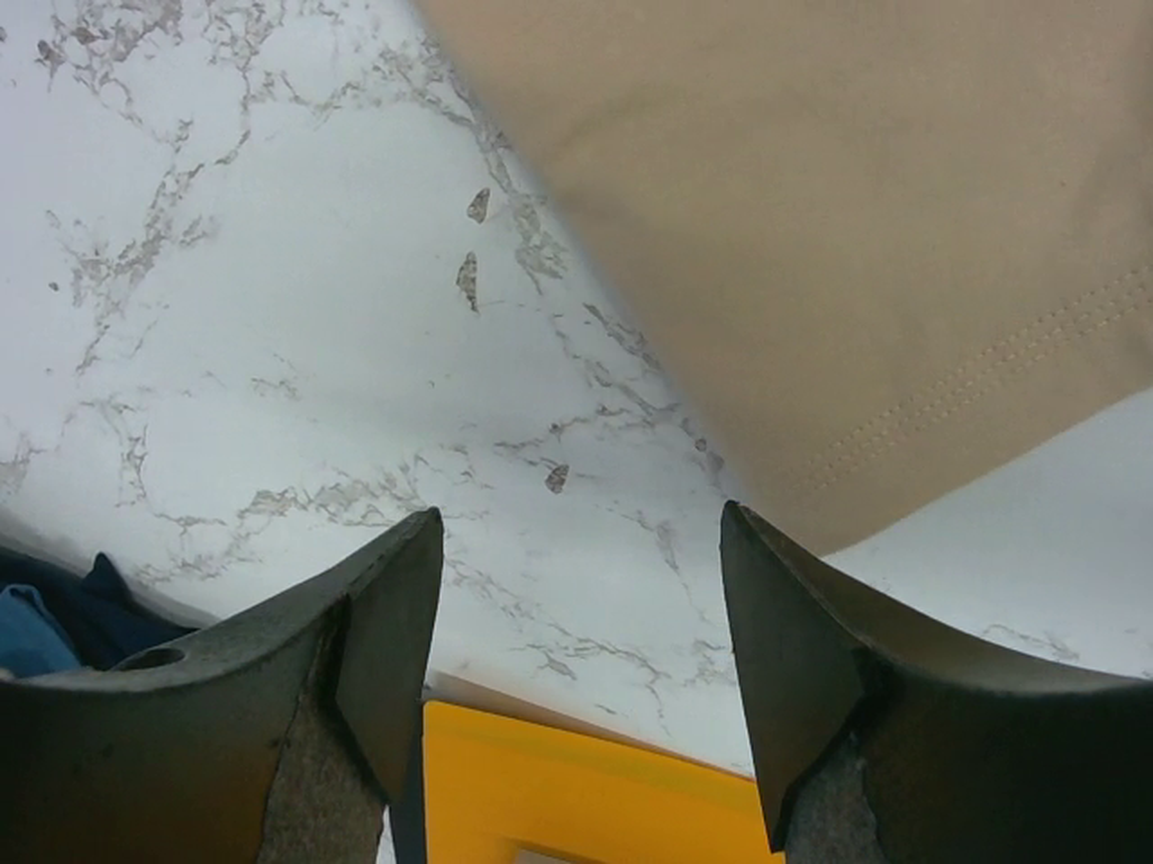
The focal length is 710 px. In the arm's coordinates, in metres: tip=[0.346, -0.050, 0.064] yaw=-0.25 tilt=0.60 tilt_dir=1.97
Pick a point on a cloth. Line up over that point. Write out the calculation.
Cloth: pixel (110, 629)
Spot straight below the gripper: (653, 431)
Gap right in the image ≈ -0.224 m
Gap up in the image ≈ -0.114 m
Image right, in the arm's axes = (cos(yaw), sin(yaw)) = (cos(-0.25), sin(-0.25)) = (0.969, -0.247)
Image up, in the arm's axes = (-sin(yaw), cos(yaw)) = (0.247, 0.969)
Move = gap right × image right + gap up × image up = -0.224 × (0.969, -0.247) + (-0.114) × (0.247, 0.969) = (-0.245, -0.055) m
Goal = tip + move = (0.346, -0.050) + (-0.245, -0.055) = (0.101, -0.105) m
Distance to move = √((-0.245)² + (-0.055)²) = 0.251 m
Lined up before moving (within 0.02 m)? 0.251 ≥ 0.02, so no
